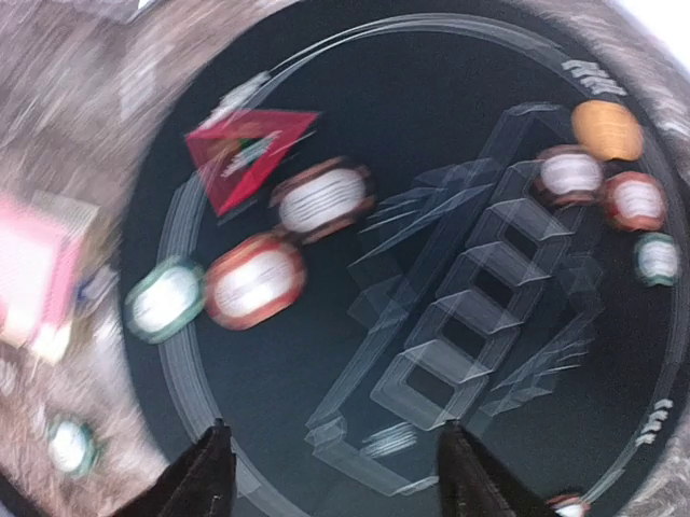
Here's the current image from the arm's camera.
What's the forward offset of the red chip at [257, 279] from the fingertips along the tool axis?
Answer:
To be level with the red chip at [257, 279], the gripper must still advance 0.112 m.
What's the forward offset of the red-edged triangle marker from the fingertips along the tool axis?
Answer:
To be level with the red-edged triangle marker, the gripper must still advance 0.151 m.
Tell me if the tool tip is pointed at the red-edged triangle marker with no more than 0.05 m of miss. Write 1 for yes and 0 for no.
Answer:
0
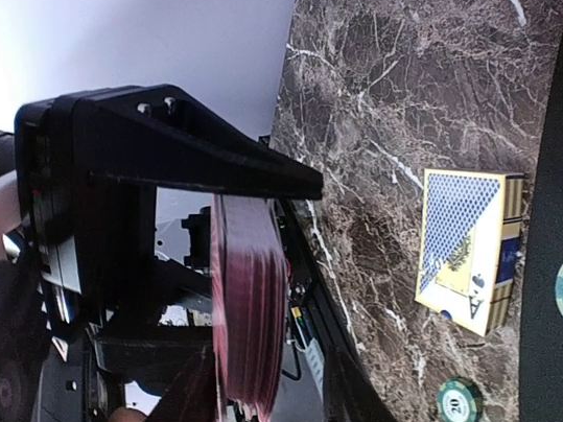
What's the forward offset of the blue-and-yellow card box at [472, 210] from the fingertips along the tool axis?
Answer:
To be level with the blue-and-yellow card box, the gripper must still advance 0.090 m.
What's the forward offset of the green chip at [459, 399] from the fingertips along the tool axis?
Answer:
To be level with the green chip at [459, 399], the gripper must still advance 0.045 m.
